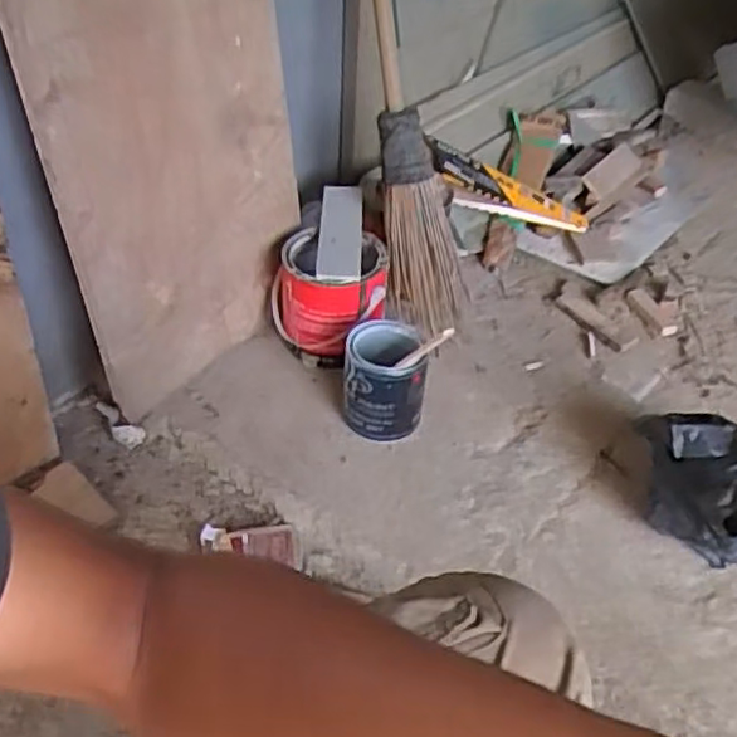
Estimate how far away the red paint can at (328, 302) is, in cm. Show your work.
Edges: (316, 228), (316, 358)
Actual size ~ 19.1 cm
Size in the image = 358 - 228 = 130 px
Focal length ~ 810 px
Distance from the camera = focal length * actual size / size in the image = 810 * 19.1 / 130 = 119.0 cm
